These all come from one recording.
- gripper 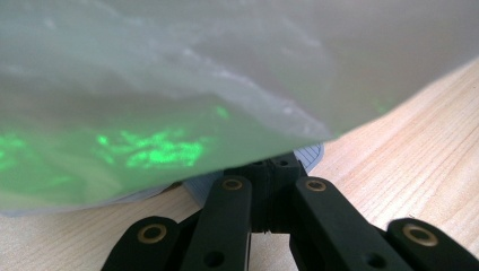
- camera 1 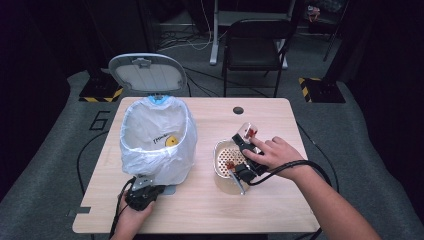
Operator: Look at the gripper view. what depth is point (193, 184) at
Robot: approximately 0.102 metres
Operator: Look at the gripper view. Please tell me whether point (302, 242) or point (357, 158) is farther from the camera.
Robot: point (357, 158)
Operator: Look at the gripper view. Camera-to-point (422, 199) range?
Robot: approximately 0.132 metres
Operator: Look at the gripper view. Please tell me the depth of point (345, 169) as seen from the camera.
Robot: approximately 0.135 metres
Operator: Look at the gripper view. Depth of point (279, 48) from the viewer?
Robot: approximately 0.101 metres
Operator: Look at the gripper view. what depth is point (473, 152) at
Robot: approximately 0.156 metres
